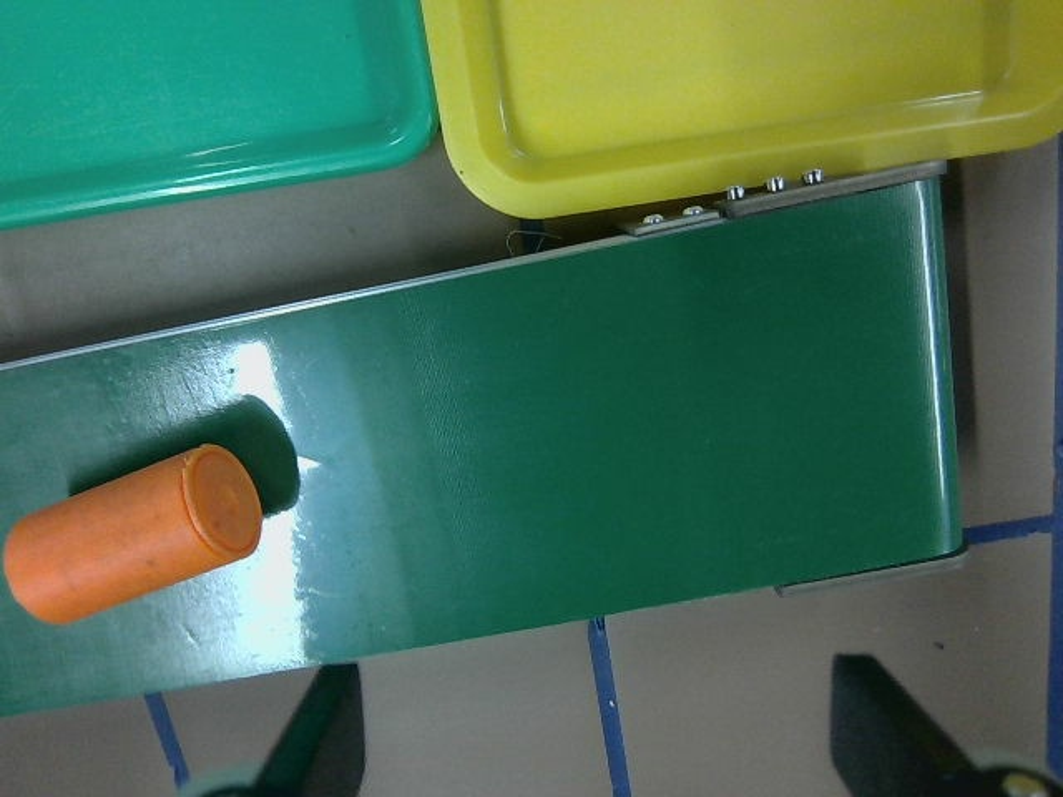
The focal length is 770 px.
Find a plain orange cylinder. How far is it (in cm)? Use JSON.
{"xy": [178, 518], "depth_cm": 28.0}
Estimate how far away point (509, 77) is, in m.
0.329
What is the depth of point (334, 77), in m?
0.331
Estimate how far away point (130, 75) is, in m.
0.332
